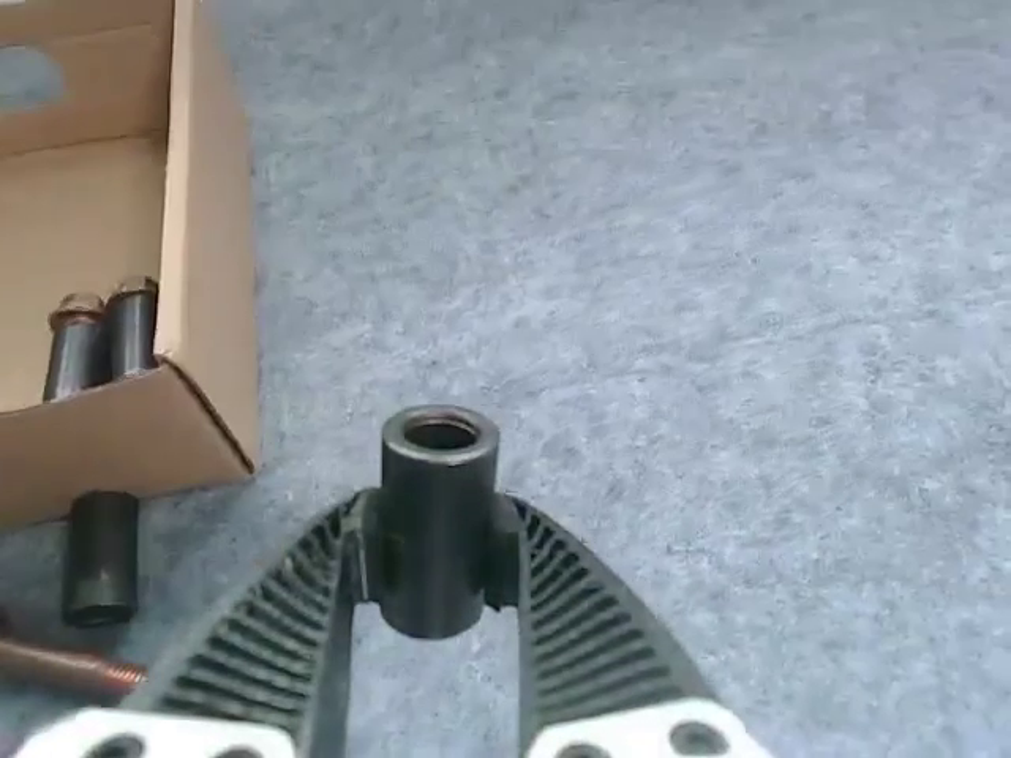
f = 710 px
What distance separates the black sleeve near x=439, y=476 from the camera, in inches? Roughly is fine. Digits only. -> 4
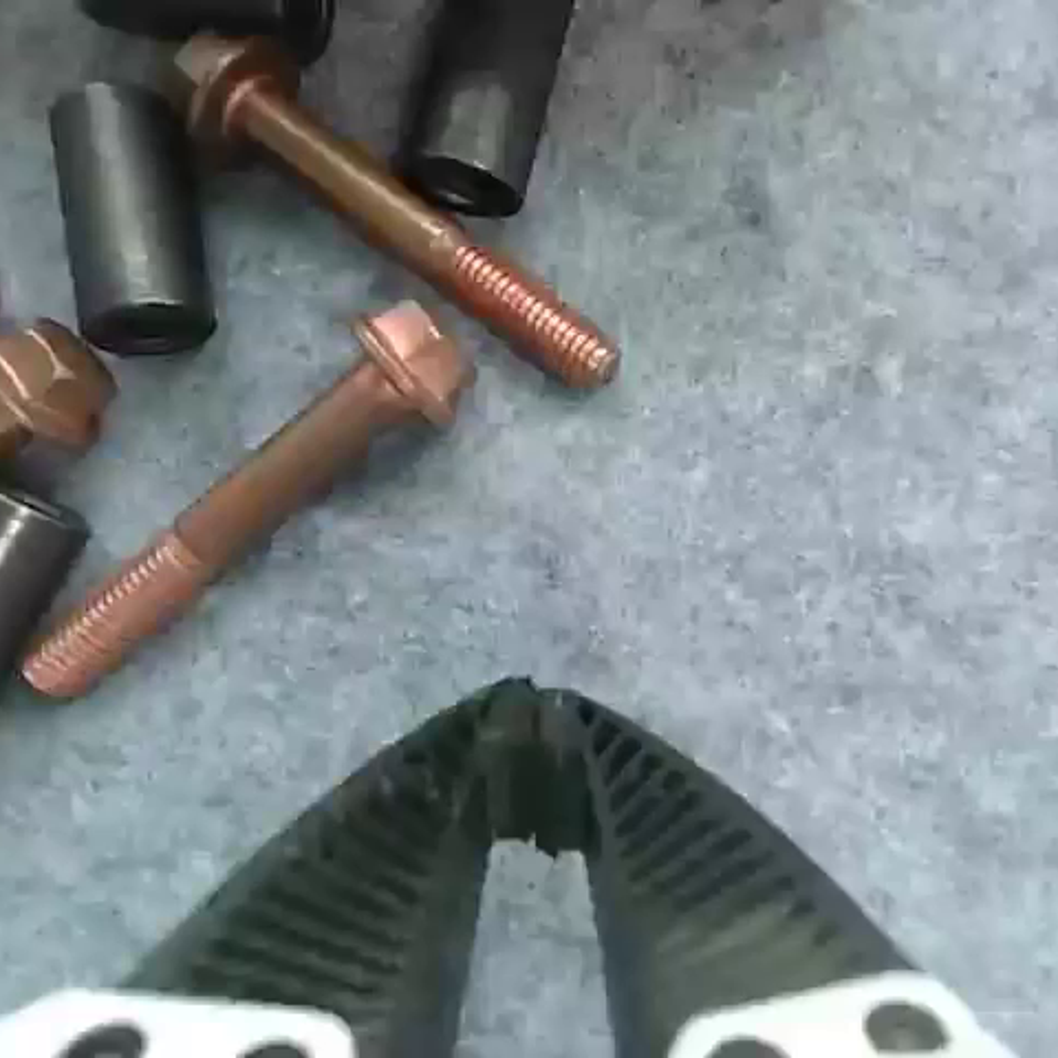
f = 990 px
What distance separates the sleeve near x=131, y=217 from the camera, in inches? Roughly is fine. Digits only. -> 5
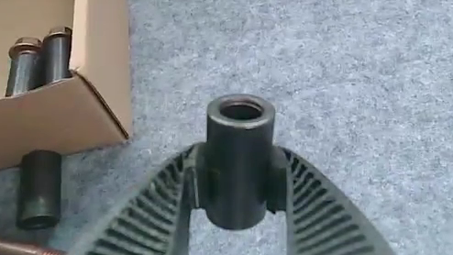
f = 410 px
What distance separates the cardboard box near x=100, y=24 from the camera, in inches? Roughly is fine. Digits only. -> 8
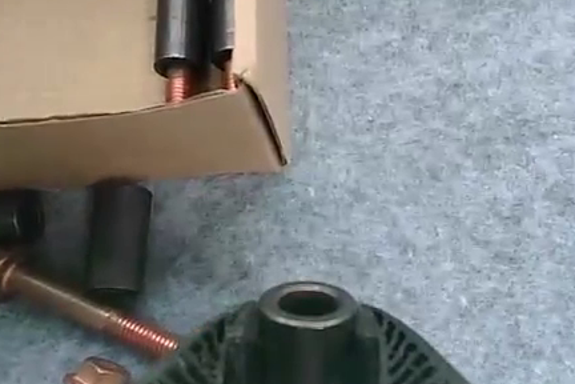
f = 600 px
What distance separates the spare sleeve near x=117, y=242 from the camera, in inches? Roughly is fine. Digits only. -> 8
